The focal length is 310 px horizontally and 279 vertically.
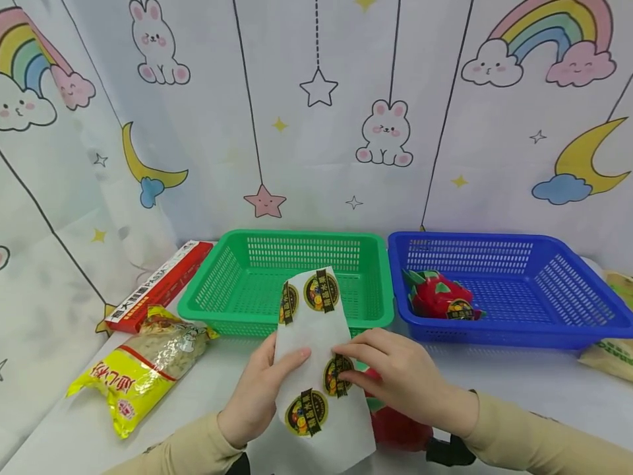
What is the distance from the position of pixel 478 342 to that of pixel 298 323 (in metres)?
0.388

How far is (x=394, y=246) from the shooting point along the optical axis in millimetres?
622

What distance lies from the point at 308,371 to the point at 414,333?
0.925 feet

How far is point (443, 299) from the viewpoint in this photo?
0.506 meters

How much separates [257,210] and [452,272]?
1.567 feet

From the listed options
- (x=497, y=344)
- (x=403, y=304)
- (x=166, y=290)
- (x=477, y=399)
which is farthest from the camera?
(x=166, y=290)

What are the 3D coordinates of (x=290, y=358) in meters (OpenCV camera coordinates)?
(-0.027, 0.140, 0.323)

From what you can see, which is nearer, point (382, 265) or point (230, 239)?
point (382, 265)

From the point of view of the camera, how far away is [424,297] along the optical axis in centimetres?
53.7

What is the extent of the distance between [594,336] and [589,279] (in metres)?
0.106

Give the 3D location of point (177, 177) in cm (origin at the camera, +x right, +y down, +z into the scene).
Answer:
(-32.7, -15.7, 73.3)

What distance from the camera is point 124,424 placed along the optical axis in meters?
0.422

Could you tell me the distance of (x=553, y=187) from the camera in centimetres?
63.6

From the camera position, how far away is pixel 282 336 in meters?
0.340

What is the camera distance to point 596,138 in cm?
56.3

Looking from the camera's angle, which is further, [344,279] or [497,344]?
[344,279]

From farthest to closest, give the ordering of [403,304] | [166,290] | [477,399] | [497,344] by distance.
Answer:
1. [166,290]
2. [497,344]
3. [403,304]
4. [477,399]

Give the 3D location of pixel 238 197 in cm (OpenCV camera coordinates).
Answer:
(-18.7, -10.7, 74.7)

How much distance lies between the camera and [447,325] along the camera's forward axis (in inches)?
20.42

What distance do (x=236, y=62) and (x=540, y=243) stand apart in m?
0.709

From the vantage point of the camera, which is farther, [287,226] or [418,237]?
[287,226]

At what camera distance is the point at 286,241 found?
0.677 metres

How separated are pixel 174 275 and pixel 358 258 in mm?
397
